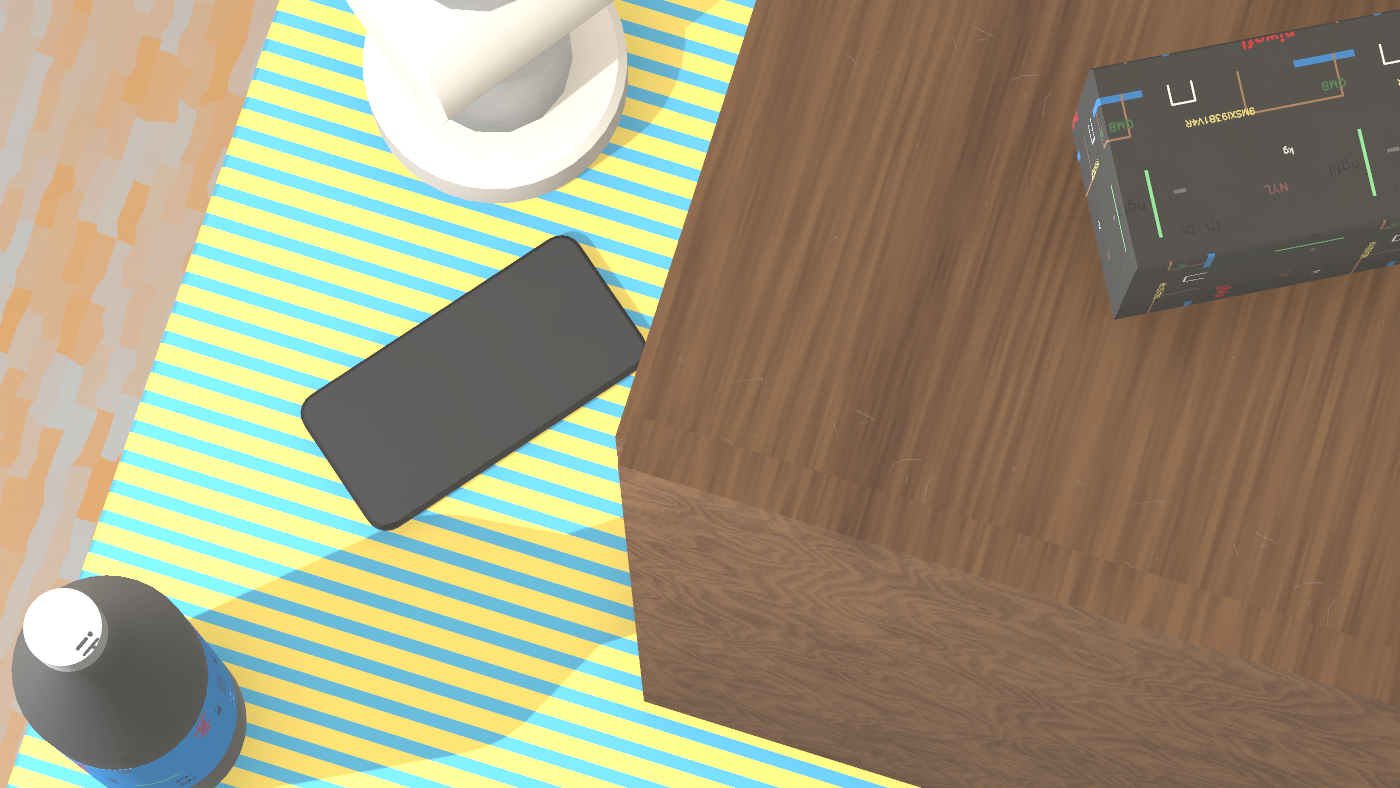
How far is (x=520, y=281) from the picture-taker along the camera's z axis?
6.316 ft

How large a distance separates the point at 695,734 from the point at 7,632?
2.493 ft

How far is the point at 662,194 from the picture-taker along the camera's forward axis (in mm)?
1942

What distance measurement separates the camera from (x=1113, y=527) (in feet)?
4.309

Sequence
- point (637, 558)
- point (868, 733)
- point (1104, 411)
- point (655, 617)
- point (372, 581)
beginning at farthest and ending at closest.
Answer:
point (372, 581) → point (868, 733) → point (655, 617) → point (637, 558) → point (1104, 411)

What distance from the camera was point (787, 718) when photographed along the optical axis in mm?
1796

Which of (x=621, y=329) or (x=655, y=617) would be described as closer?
(x=655, y=617)

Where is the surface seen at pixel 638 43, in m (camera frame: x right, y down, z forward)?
(-0.029, -0.163, 1.956)

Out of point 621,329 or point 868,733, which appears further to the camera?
point 621,329

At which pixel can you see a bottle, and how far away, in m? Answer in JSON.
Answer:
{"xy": [127, 686], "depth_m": 1.668}

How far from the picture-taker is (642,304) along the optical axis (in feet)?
6.337

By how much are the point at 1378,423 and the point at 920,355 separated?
0.145m

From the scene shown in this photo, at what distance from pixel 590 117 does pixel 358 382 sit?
0.161 metres

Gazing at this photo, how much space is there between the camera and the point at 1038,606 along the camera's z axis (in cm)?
133.0

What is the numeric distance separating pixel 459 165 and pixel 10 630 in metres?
0.734

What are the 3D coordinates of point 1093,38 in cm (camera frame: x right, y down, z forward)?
(12.6, -11.4, 134.5)

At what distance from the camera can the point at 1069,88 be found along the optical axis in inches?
52.81

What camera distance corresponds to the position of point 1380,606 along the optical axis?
1308 mm
